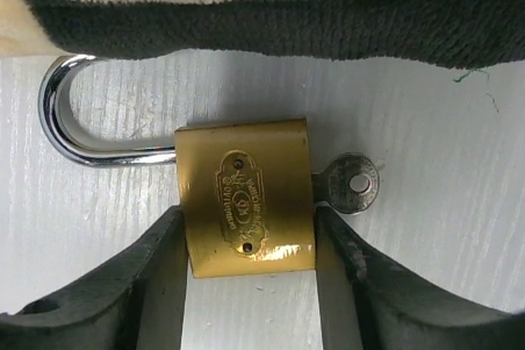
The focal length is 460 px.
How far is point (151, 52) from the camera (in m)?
0.115
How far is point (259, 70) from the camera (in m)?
0.140
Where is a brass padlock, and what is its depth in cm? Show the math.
Position in the image: (243, 173)
Edges: (240, 125), (252, 273)
Size in the image = √((252 − 240)² + (273 − 125)²) = 148 px
Physical size ≈ 4.5 cm
Distance = focal length × physical size ÷ size in the image = 460 × 4.5 ÷ 148 = 14.0 cm
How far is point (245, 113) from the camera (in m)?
0.144
